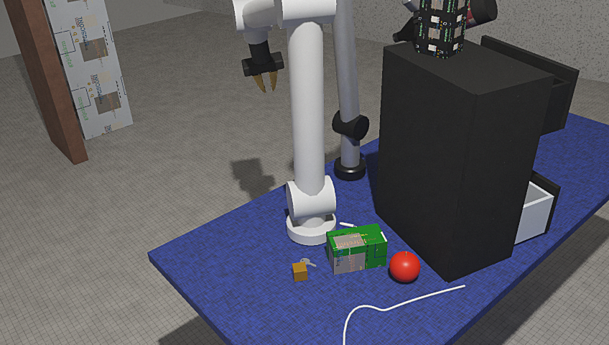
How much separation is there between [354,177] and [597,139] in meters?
0.78

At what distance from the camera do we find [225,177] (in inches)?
106.99

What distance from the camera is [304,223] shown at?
3.926 ft

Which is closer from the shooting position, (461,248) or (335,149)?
(461,248)

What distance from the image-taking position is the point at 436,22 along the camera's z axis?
0.98 metres

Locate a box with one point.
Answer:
(356, 249)

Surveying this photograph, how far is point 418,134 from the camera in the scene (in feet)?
3.39

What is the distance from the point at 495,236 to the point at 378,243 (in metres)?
0.24

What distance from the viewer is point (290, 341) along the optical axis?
96.9 cm

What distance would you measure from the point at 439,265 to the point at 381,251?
12.5 cm

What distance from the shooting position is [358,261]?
1108 mm

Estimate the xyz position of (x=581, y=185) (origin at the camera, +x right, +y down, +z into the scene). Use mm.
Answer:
(736, 35, 1365)

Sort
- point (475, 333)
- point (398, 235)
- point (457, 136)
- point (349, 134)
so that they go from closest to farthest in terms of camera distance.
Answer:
point (457, 136) → point (398, 235) → point (349, 134) → point (475, 333)

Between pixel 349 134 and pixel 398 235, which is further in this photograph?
pixel 349 134

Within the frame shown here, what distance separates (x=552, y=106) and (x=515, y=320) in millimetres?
1123

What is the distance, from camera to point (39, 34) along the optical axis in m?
2.50

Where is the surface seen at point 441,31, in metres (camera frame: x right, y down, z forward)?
(0.261, -0.268, 0.980)

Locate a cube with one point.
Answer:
[299,272]

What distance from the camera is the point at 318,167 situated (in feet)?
3.66
